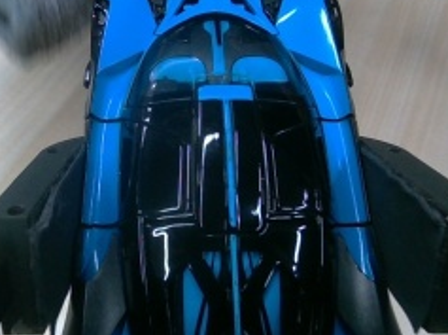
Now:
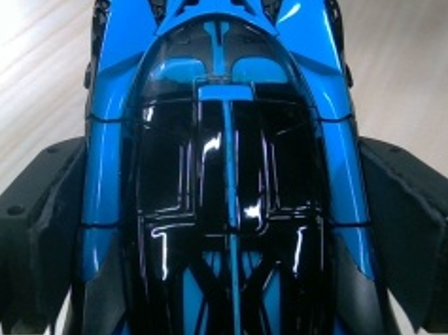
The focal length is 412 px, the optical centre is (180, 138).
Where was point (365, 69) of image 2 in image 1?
hidden
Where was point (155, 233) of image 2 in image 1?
moved
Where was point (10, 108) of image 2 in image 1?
out of view
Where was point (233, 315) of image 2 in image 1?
on the gripper
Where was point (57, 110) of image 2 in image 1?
out of view
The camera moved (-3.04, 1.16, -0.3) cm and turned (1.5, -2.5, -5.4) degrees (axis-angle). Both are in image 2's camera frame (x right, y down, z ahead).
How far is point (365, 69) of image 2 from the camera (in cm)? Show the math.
Same point in image 1: hidden, so can't triangulate
Depth ≈ 22.1 cm
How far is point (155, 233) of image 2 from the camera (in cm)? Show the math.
Same point in image 1: it moved, so can't triangulate
Depth ≈ 7.1 cm
